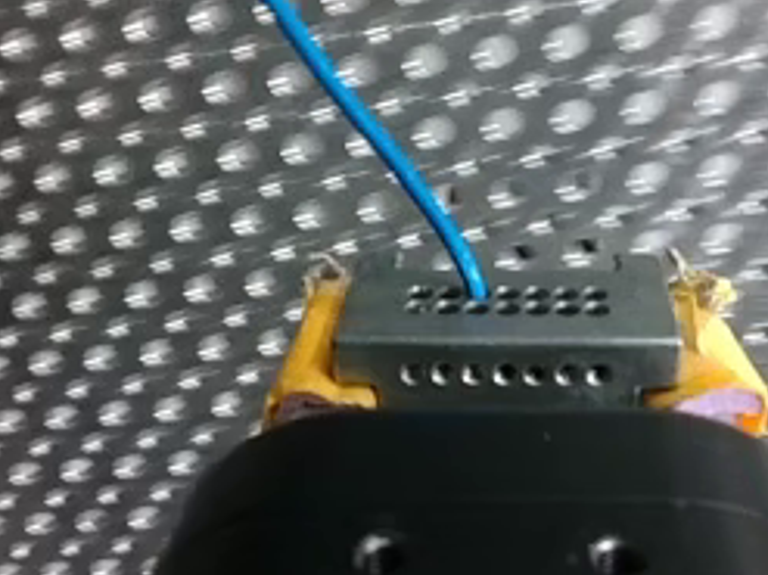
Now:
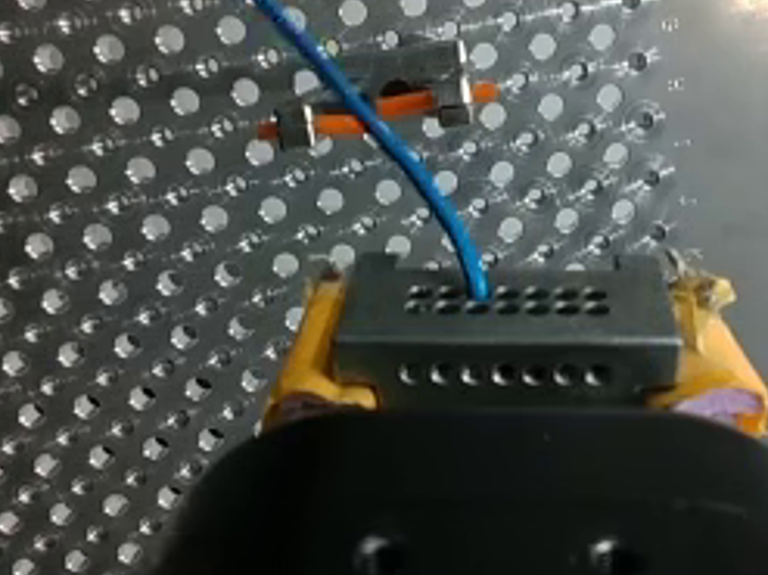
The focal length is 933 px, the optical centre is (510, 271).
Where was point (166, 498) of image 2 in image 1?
out of view
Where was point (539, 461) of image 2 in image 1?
on the gripper
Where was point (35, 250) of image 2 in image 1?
out of view
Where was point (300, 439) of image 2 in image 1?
on the gripper
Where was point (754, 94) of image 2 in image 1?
out of view
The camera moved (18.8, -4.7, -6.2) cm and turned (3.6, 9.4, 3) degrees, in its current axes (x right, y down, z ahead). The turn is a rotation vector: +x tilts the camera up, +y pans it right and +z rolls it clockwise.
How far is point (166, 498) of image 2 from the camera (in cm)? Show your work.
Match in image 1: out of view, so can't triangulate
Estimated depth: about 35.6 cm
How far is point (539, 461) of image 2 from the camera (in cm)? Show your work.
Match in image 1: it moves with the camera, so can't triangulate
Estimated depth: about 8.3 cm
